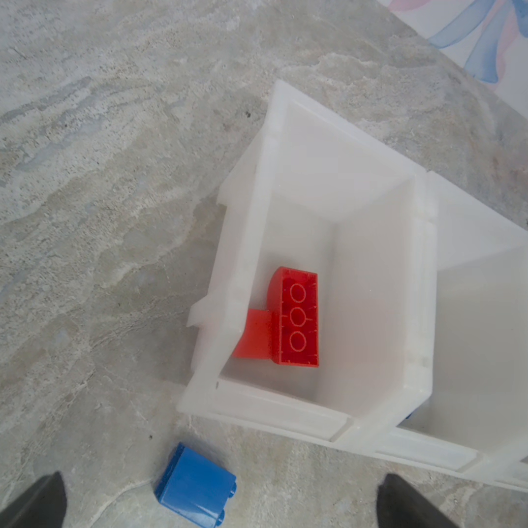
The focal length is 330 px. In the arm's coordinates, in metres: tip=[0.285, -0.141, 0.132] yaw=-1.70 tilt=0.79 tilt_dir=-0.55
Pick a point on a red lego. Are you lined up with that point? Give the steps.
Red lego: pixel (282, 328)
Where the gripper would land if it went straight down: (147, 432)
Error right in the image ≈ 0.086 m
Error up in the image ≈ 0.062 m
Image right, in the arm's axes = (cos(yaw), sin(yaw)) = (cos(-1.70), sin(-1.70)) = (-0.129, -0.992)
Image up, in the arm's axes = (-sin(yaw), cos(yaw)) = (0.992, -0.129)
Move = error right × image right + error up × image up = 0.086 × (-0.129, -0.992) + 0.062 × (0.992, -0.129) = (0.050, -0.093) m
New position = tip + move = (0.285, -0.141) + (0.050, -0.093) = (0.335, -0.234) m
Distance to move = √(0.050² + (-0.093)²) = 0.106 m
Lined up (within 0.02 m)? 0.106 ≥ 0.02, so no
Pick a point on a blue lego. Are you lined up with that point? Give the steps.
Blue lego: pixel (196, 486)
Where the gripper would land if it went straight down: (147, 432)
Error right in the image ≈ 0.027 m
Error up in the image ≈ -0.027 m
Image right, in the arm's axes = (cos(yaw), sin(yaw)) = (cos(-1.70), sin(-1.70)) = (-0.129, -0.992)
Image up, in the arm's axes = (-sin(yaw), cos(yaw)) = (0.992, -0.129)
Move = error right × image right + error up × image up = 0.027 × (-0.129, -0.992) + (-0.027) × (0.992, -0.129) = (-0.030, -0.023) m
New position = tip + move = (0.285, -0.141) + (-0.030, -0.023) = (0.255, -0.164) m
Distance to move = √((-0.030)² + (-0.023)²) = 0.038 m
Lined up (within 0.02 m)? 0.038 ≥ 0.02, so no
